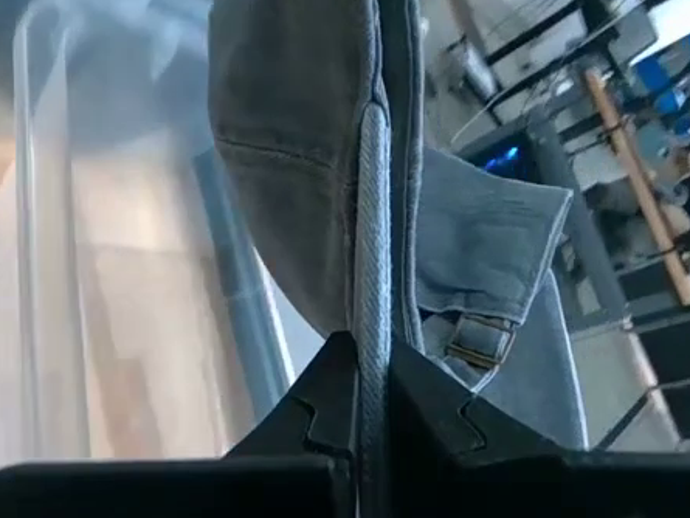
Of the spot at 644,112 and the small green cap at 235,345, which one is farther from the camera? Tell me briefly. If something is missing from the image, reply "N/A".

N/A

